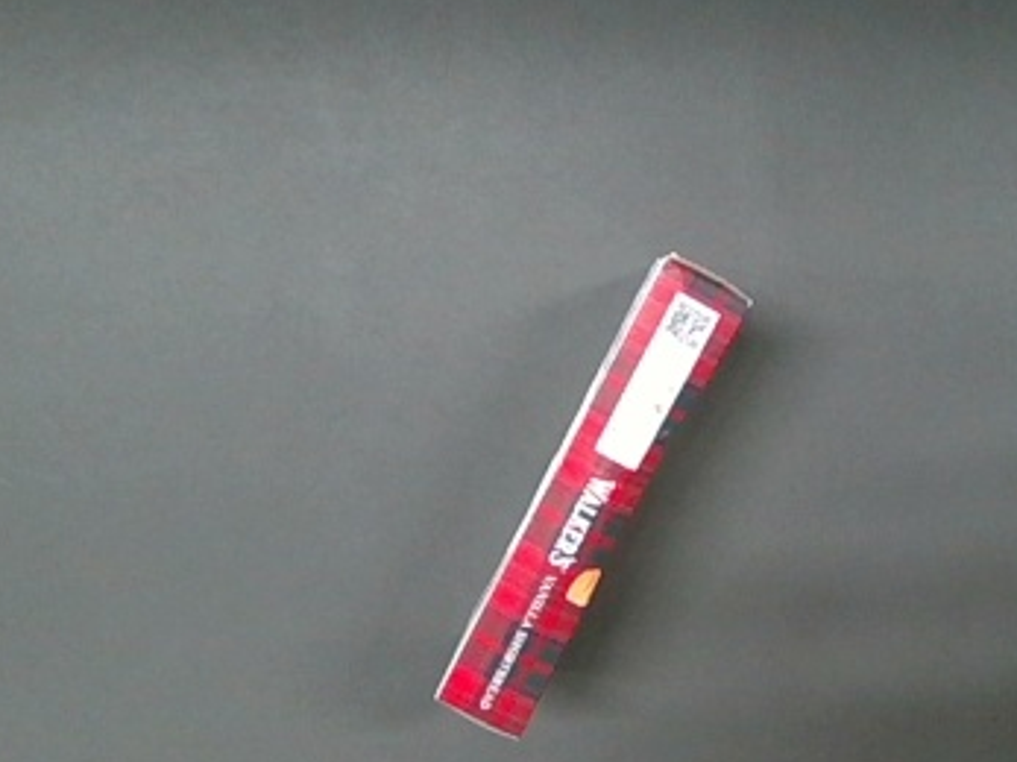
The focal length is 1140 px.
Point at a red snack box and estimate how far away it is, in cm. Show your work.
Location: (684, 323)
Edges: (477, 718), (708, 273)
Size in pixels = √((708 − 477)² + (718 − 273)²) = 501 px
Actual size ≈ 21.3 cm
Distance = focal length × actual size ÷ size in pixels = 1140 × 21.3 ÷ 501 = 48.5 cm
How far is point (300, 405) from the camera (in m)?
0.544
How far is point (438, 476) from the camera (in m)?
0.551
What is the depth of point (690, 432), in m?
0.548
